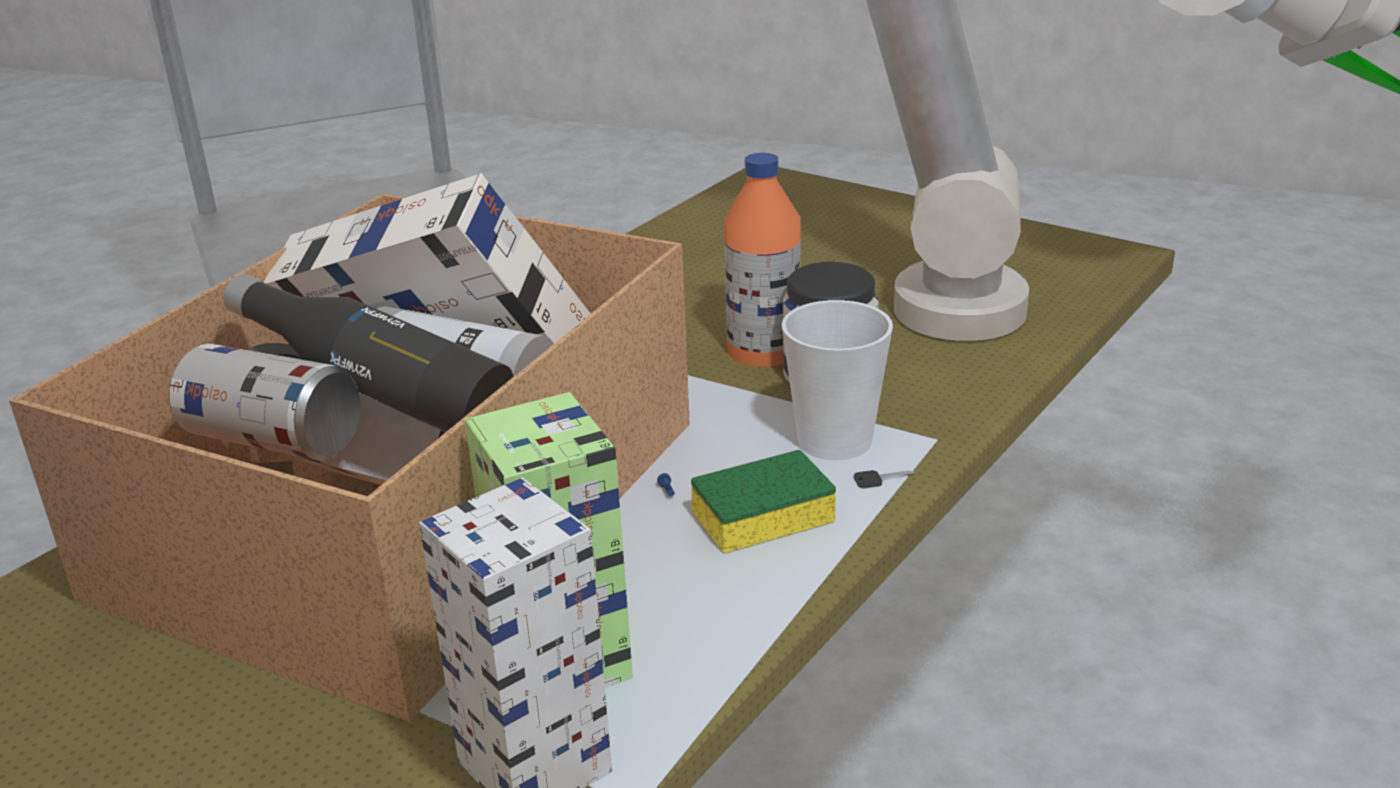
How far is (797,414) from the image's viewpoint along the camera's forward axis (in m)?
1.119

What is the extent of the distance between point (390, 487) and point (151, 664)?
0.864 ft

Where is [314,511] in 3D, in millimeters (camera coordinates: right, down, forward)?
(-230, 70, 812)

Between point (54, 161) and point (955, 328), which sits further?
point (54, 161)

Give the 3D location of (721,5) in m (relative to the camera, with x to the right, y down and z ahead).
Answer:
(0.057, -1.024, 3.583)

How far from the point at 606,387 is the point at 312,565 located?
0.274m

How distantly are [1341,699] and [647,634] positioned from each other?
1.225m

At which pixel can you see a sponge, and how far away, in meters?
[763,500], 1.016 meters

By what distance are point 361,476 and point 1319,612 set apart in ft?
4.740

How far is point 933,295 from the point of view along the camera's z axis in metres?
1.304

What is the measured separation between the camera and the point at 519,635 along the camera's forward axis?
2.402ft

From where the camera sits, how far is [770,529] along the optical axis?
1020 millimetres

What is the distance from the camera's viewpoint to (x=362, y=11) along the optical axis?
2.107 meters

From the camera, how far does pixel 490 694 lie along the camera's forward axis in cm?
75.1

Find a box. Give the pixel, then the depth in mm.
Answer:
[519,639], 733 mm

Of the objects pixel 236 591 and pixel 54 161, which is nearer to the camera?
pixel 236 591

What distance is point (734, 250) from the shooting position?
1219 millimetres

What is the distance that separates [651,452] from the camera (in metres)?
1.119

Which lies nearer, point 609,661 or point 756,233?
point 609,661
